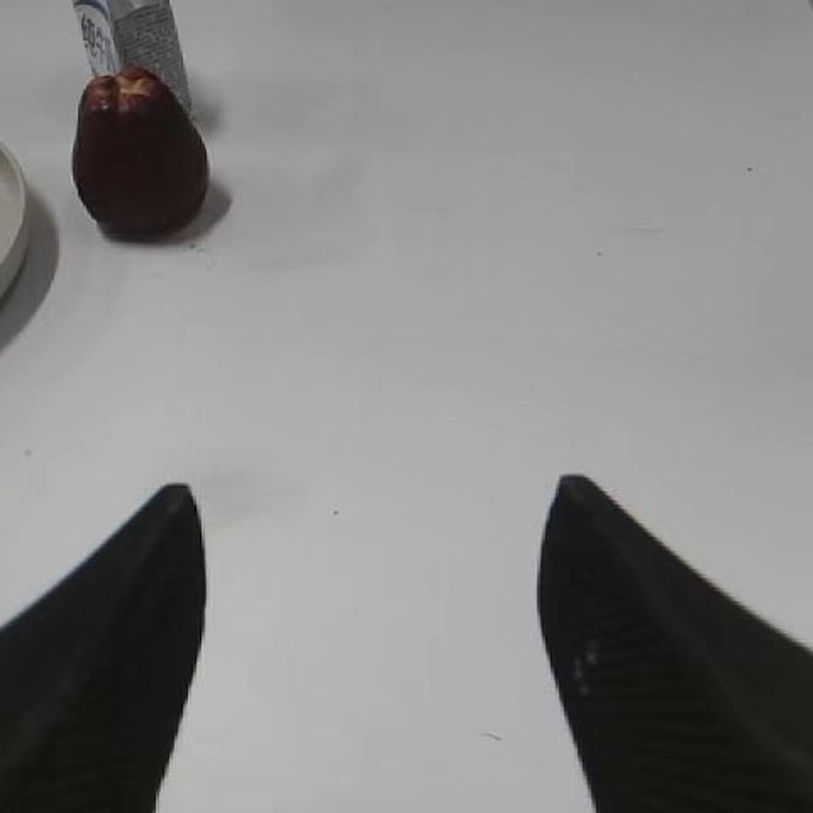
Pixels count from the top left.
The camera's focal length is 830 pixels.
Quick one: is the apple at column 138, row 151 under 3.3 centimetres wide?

no

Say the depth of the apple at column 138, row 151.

Close to 40.1 centimetres.

